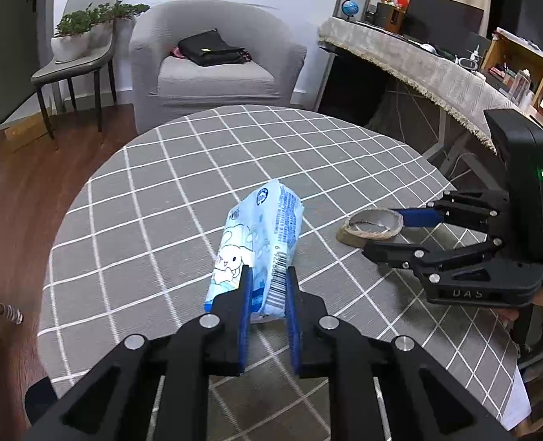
The actual distance between the spot at x=187, y=269 and the long cloth-covered desk at x=412, y=62 is close to 1.117 meters.
The actual distance between the light blue tissue pack at x=259, y=241 and the spot at x=363, y=297 is close to 0.096 meters.
The actual distance between the spot at x=117, y=56 and the spot at x=223, y=116 is close to 1.403 meters.
